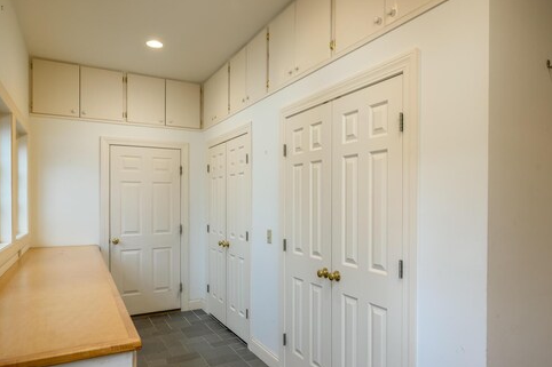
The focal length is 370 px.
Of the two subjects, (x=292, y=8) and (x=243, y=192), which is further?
(x=243, y=192)

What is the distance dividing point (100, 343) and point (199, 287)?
11.2 ft

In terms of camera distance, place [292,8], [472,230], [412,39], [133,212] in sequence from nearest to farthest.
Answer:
[472,230]
[412,39]
[292,8]
[133,212]

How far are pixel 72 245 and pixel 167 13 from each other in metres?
2.67

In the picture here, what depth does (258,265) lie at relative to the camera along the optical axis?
330 centimetres

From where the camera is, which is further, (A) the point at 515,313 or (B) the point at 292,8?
(B) the point at 292,8

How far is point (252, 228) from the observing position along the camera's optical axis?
340 centimetres

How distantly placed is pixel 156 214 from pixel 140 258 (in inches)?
22.1

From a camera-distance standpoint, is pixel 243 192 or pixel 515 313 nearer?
pixel 515 313

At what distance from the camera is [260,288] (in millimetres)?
3240

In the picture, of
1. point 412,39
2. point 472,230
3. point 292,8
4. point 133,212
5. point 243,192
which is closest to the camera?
point 472,230

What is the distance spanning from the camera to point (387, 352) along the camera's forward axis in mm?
1890

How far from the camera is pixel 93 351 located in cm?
139

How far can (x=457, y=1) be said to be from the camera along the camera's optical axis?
5.29 feet

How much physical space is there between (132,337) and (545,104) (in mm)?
2092

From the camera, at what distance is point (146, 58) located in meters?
4.05

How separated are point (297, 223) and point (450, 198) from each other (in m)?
1.29

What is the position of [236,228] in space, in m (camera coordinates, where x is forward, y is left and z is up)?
(3.79, 0.40, -0.46)

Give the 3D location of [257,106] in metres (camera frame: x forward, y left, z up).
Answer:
(3.38, 0.16, 0.68)

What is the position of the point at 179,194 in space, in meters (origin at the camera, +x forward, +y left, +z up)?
(4.73, 1.21, -0.15)

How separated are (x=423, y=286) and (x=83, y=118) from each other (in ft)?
13.1

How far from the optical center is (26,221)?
365cm

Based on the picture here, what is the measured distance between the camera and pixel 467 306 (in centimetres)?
151
